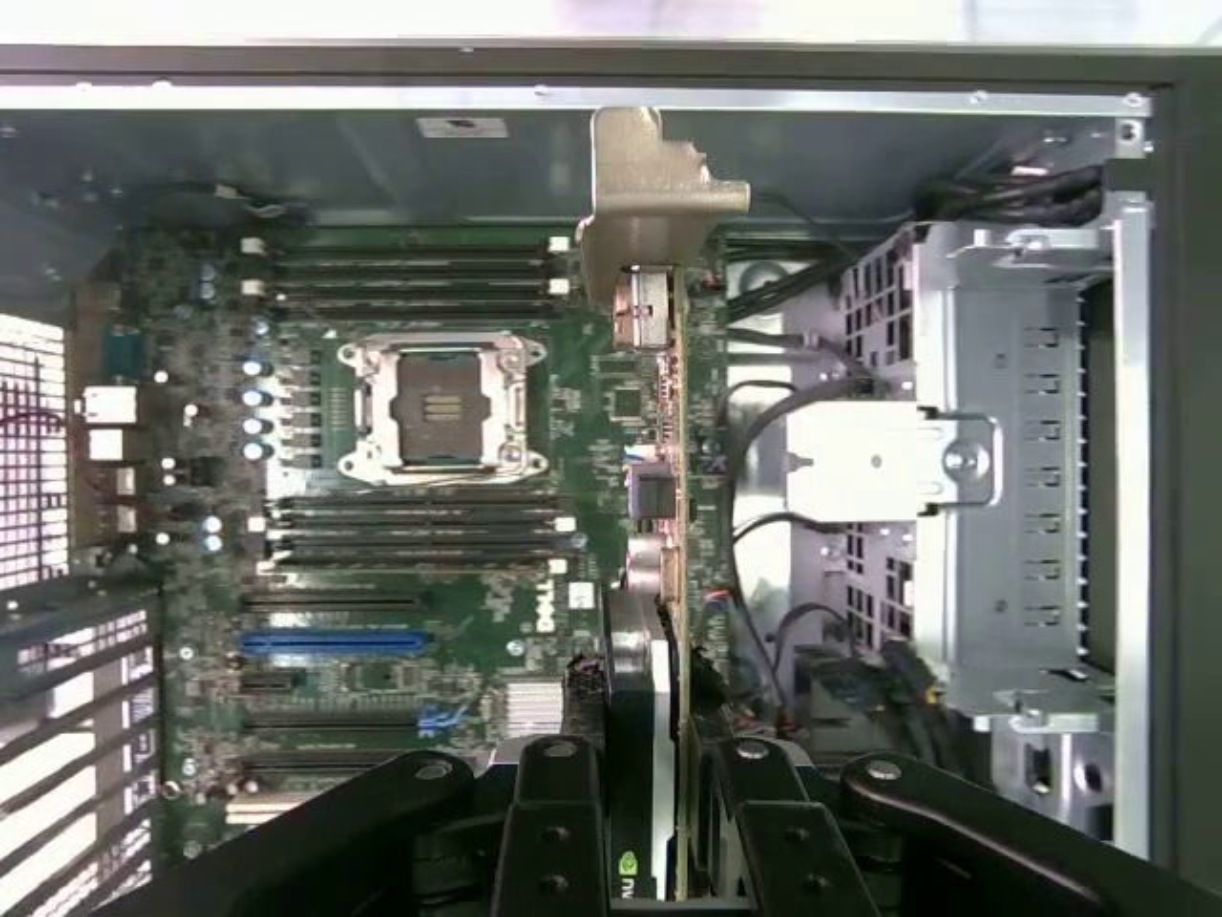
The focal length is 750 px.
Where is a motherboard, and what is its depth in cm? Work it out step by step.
Pixel: (392, 482)
Edge pixels: (131, 546), (717, 517)
Size in pixels = sqrt((717 - 131)^2 + (546 - 517)^2) = 587 px
True size: about 29.1 cm
Depth = focal length * true size / size in pixels = 750 * 29.1 / 587 = 37.2 cm
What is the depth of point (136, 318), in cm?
36.9
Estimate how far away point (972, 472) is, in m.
0.303
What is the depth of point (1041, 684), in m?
0.280
